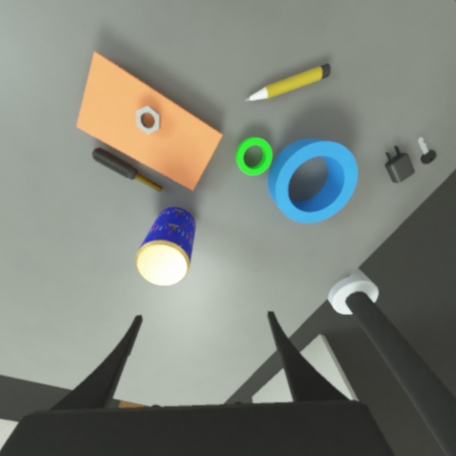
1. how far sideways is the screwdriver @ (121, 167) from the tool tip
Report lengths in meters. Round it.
Maybe 0.12 m to the left.
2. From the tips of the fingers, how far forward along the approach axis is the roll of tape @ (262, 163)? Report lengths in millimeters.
Roughly 211 mm ahead of the tips.
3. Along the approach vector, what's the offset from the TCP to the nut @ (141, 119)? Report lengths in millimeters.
It's 182 mm.
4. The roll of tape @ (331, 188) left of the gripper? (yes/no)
no
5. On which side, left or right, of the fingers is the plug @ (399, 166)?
Right.
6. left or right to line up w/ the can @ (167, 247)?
My answer: left.
